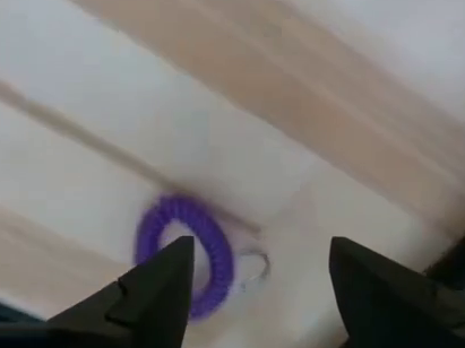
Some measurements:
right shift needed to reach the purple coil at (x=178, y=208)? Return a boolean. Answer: False
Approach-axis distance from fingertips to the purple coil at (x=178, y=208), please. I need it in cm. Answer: Around 3.9 cm
